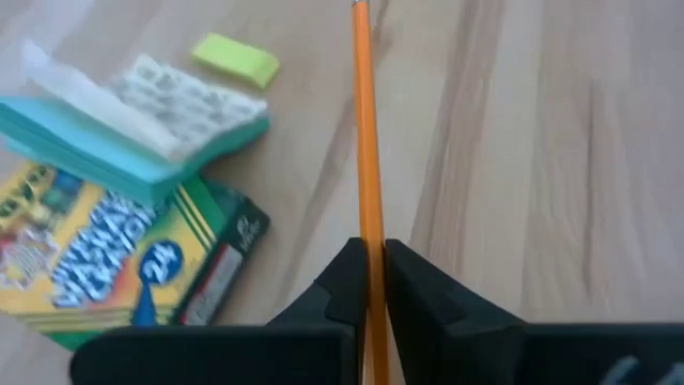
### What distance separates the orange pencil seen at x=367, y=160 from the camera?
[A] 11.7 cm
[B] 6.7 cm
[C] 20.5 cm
A

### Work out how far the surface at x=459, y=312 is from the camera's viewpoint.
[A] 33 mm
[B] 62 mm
B

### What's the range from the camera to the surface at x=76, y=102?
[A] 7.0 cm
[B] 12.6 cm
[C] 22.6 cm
B

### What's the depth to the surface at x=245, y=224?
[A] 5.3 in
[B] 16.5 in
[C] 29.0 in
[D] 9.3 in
A

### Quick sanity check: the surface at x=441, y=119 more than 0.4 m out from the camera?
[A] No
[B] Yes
A

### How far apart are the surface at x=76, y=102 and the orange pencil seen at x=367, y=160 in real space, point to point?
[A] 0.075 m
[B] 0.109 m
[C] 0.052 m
B

